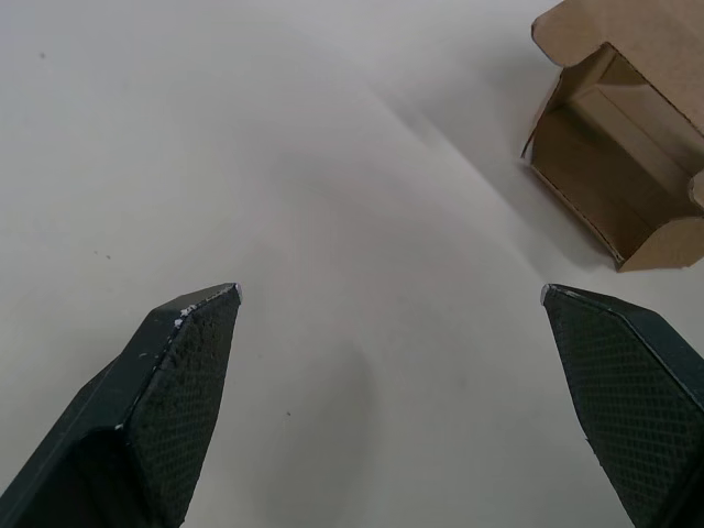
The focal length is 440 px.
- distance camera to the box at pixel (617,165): 7 inches
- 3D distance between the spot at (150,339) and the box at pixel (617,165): 7 inches
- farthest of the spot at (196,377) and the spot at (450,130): The spot at (450,130)
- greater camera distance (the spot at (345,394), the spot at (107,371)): The spot at (345,394)
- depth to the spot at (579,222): 7 inches
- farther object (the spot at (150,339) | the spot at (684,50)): The spot at (684,50)
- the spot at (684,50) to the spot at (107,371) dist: 7 inches
